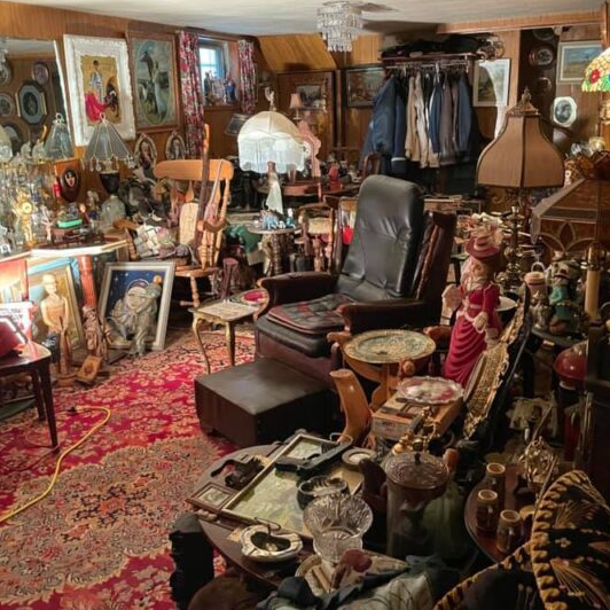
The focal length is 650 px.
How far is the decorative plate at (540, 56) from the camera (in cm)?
657.0
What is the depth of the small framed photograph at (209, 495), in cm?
202.1
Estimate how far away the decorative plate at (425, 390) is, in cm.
234.8
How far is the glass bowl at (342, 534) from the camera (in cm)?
170.1
